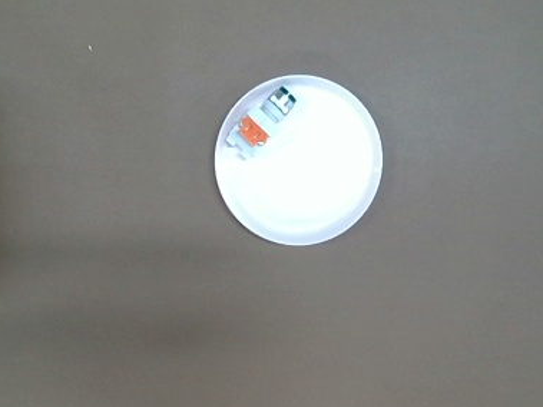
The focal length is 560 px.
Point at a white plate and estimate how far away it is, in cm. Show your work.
Location: (321, 192)
Edge pixels: (298, 75), (298, 245)
Size in pixels = 245 - 75 = 170 px
Real size ≈ 18.5 cm
Distance = focal length × real size / size in pixels = 560 × 18.5 / 170 = 60.9 cm
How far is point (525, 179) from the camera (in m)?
0.630
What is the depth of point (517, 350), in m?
0.666
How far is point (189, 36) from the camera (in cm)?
59.6
